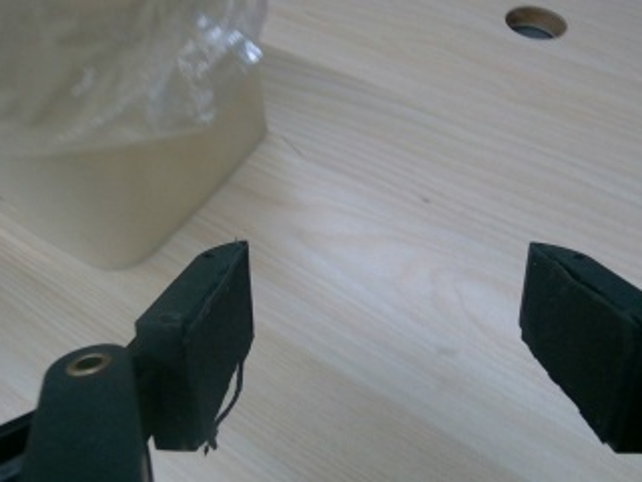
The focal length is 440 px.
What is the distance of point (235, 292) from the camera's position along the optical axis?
0.089 meters

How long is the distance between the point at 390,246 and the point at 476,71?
170 millimetres

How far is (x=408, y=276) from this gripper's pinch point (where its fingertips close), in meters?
0.118

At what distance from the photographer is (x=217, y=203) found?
0.841 feet

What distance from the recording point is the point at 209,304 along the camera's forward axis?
0.251 ft

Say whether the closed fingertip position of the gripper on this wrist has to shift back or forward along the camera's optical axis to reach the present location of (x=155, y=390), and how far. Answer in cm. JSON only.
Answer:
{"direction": "back", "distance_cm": 4.2}

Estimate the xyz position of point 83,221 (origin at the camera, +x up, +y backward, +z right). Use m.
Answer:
(0.008, -0.198, -0.104)

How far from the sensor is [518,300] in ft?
0.705

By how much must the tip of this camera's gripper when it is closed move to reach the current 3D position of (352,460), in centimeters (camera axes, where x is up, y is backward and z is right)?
(-8.5, -6.8, -0.3)

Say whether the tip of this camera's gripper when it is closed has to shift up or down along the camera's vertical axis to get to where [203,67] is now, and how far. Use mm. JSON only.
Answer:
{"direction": "up", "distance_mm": 78}

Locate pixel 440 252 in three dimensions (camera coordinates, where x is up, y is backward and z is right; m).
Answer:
(-0.006, -0.232, 0.065)

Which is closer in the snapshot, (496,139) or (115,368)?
(115,368)

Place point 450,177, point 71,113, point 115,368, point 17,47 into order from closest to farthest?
point 115,368, point 17,47, point 71,113, point 450,177

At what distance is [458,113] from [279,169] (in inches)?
5.04

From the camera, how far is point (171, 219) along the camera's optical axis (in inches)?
9.34

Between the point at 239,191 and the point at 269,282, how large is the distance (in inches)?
2.52

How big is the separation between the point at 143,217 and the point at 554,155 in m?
0.243

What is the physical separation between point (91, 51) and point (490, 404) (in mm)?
208

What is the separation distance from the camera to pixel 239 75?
0.628ft

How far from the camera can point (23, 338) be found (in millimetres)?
216

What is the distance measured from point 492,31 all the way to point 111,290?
13.11 inches

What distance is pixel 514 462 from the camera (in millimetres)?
176

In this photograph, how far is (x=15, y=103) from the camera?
14.2 cm

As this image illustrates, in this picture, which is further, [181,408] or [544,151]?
[544,151]

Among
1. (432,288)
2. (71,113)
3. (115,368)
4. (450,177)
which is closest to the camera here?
(115,368)

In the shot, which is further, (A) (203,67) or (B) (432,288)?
(B) (432,288)

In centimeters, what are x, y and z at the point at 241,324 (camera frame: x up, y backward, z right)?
(-1.7, -9.2, -1.6)
